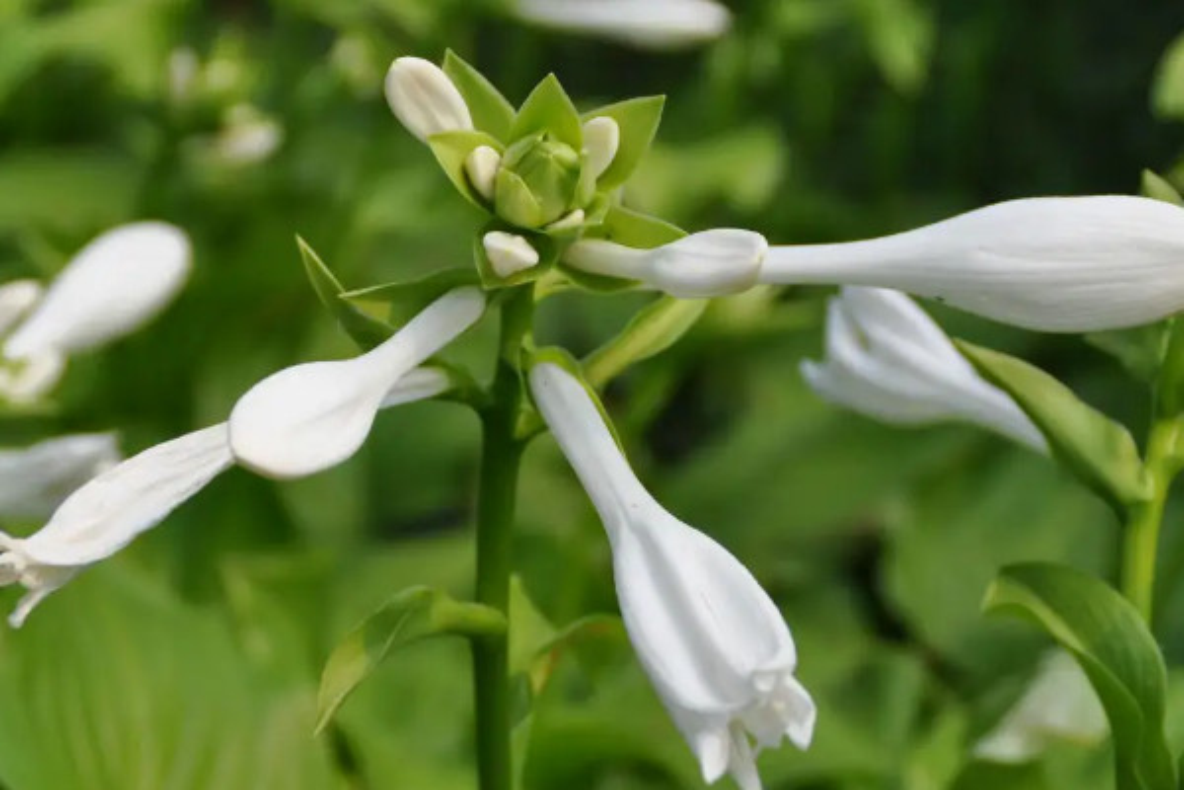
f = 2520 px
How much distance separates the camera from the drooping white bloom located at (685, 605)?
0.392m

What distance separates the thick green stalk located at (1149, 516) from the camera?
0.481m

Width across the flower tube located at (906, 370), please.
0.023m

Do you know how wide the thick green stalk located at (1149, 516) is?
0.007m

